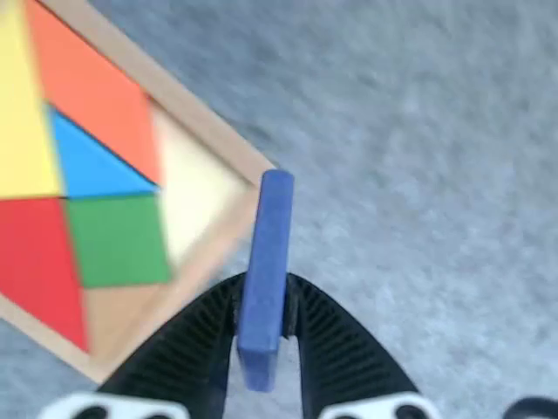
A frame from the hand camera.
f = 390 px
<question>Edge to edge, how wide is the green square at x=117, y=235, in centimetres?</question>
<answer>3.4 centimetres</answer>
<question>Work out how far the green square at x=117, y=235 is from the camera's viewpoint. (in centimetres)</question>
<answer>15.4 centimetres</answer>
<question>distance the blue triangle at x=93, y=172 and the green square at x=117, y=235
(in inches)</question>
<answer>1.0 inches</answer>
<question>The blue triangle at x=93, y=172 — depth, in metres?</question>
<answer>0.148 metres</answer>
